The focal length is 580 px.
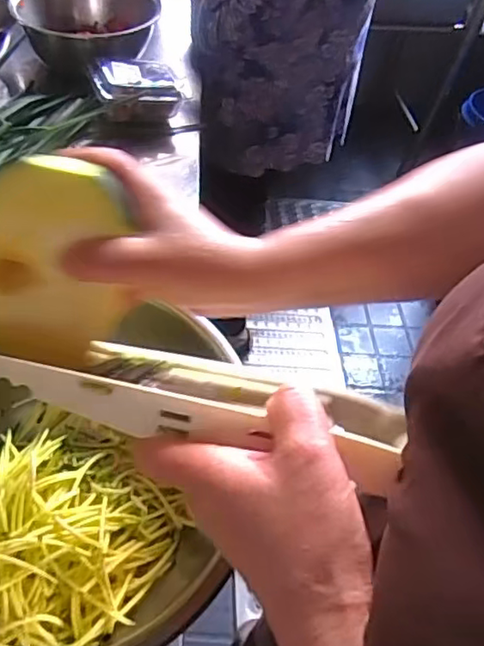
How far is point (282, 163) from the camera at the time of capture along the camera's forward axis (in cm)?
101.8

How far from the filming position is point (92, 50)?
30.95 inches

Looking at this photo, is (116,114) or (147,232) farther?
(116,114)

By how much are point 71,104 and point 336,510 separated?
0.700 meters

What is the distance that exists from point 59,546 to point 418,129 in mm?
2118

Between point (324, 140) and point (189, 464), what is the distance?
86.5cm

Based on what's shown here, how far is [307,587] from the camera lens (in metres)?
0.243

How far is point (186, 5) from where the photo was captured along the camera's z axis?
1.104 m

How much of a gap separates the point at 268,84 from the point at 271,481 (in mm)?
810

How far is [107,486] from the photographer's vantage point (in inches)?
17.60

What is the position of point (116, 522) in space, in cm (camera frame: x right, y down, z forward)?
(-9.4, 13.6, 43.4)

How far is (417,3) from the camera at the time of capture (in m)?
1.737

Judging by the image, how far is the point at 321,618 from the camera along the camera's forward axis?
0.239 meters

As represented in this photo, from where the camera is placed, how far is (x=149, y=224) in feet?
1.051

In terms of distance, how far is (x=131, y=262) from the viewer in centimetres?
30.8

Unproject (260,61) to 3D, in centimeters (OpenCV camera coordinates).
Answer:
(2.5, -42.5, 88.1)

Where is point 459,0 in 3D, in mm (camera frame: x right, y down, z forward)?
(690, -1056, 1820)

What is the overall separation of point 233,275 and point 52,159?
0.123m

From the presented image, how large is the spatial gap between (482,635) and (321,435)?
0.349 ft
